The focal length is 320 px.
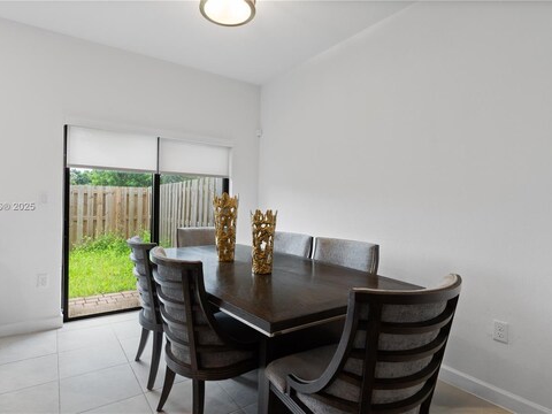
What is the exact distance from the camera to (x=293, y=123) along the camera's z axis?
3.68 meters

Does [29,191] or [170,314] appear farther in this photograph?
[29,191]

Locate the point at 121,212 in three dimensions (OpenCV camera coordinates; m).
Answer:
(-1.67, 0.06, 3.32)

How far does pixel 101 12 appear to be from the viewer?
2.49 metres

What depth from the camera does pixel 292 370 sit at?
1.34m

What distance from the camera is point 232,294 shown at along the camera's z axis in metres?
1.41

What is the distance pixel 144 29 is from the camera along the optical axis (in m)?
2.76

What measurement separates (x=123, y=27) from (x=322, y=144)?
213cm

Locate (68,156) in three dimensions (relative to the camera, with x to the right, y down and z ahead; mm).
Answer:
(-1977, -474, 2900)

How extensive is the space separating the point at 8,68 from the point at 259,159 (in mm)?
2672

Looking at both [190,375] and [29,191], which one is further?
[29,191]

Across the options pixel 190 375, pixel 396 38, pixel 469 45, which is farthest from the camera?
pixel 396 38

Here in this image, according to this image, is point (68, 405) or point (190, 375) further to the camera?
point (68, 405)

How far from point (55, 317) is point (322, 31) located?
140 inches

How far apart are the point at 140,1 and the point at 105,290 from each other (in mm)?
2800

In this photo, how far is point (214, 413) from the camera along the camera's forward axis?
5.80ft

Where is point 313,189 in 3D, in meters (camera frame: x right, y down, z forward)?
(0.39, -0.19, 3.42)

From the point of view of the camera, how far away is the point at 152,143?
3.36m

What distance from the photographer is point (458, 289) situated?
1103mm

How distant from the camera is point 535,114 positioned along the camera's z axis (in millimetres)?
1961

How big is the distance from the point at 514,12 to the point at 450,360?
2295 millimetres

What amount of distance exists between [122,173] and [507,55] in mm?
3322

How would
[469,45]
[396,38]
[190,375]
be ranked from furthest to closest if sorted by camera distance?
[396,38] > [469,45] > [190,375]
